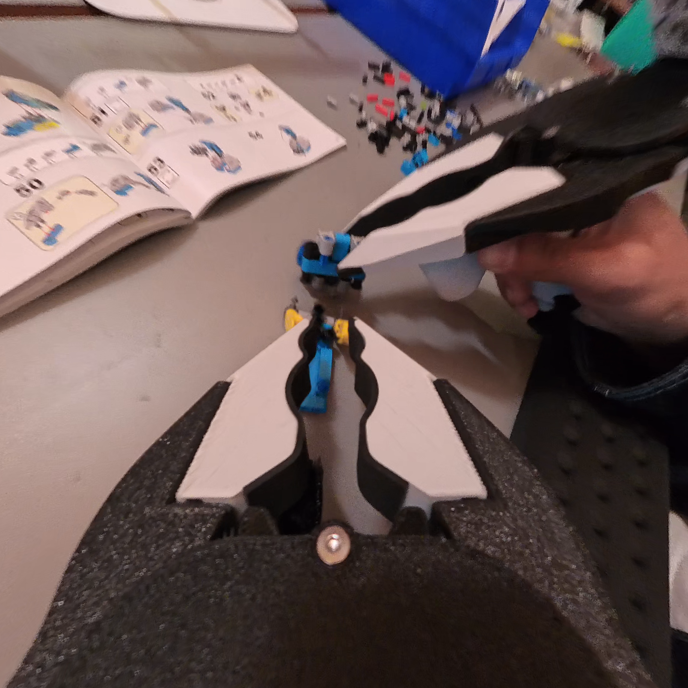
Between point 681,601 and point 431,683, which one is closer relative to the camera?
point 431,683

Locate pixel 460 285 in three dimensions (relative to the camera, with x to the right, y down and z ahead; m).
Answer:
(0.066, -0.033, 0.173)

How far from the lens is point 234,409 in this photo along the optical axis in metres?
0.083

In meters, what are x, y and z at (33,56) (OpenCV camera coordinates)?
(-0.227, -0.210, 0.220)

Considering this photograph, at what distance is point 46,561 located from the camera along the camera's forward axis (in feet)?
0.368

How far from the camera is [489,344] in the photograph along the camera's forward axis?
0.246 meters

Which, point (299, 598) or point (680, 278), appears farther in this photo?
point (680, 278)

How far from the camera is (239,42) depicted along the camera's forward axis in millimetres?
320

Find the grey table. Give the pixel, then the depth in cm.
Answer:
[211,339], 17.2 cm

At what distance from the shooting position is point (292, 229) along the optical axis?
0.230m

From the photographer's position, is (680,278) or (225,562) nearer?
(225,562)

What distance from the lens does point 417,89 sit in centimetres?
41.3

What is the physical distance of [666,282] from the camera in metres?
0.153

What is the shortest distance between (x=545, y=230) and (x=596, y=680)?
13.3cm

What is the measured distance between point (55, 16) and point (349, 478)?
42.2 centimetres

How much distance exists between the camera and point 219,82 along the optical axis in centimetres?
27.5

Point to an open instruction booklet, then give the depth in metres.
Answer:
[133, 164], 0.196 metres

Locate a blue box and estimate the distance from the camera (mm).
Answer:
[445, 31], 375 mm

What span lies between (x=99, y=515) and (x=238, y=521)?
1.06 inches

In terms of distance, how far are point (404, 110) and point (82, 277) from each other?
37.5 centimetres
